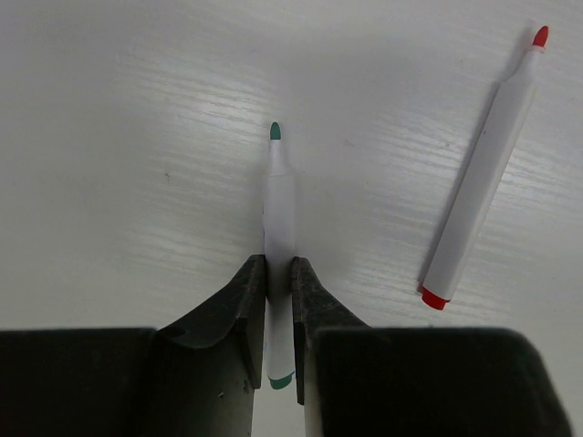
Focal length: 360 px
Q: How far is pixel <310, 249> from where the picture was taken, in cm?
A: 15.3 cm
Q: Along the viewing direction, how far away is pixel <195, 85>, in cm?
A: 13.7 cm
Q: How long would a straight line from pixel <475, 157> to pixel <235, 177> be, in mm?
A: 96 mm
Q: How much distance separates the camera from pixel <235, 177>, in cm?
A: 14.6 cm
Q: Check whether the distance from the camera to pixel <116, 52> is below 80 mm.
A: nope
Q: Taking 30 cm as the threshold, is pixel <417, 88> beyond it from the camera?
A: nope
